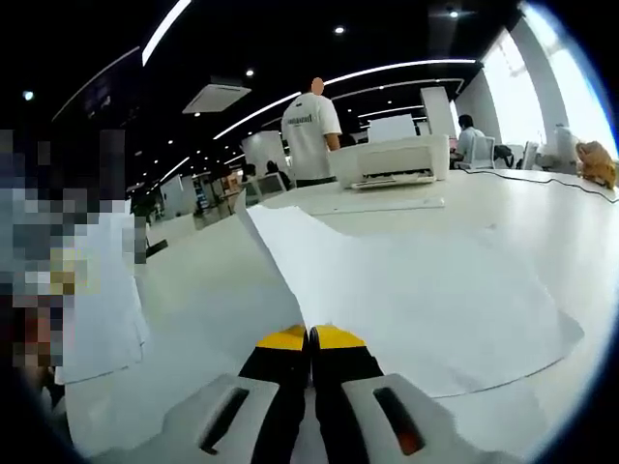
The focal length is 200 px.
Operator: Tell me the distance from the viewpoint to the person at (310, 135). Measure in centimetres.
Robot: Around 127.5 centimetres.
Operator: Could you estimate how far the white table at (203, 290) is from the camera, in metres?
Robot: It's 0.231 metres away.
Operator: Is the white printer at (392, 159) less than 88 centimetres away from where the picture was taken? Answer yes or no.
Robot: yes
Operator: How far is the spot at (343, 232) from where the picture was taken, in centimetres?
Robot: I'd estimate 31.0 centimetres.
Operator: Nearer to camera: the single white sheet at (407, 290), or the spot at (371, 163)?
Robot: The single white sheet at (407, 290).
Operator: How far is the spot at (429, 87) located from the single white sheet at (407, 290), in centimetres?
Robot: roughly 612.5 centimetres
